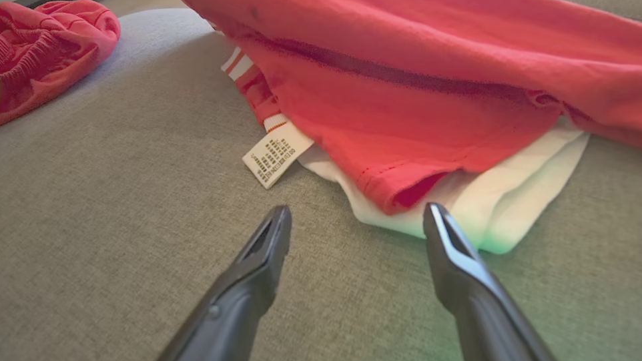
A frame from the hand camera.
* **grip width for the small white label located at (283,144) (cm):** 3.3
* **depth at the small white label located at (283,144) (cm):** 17.3
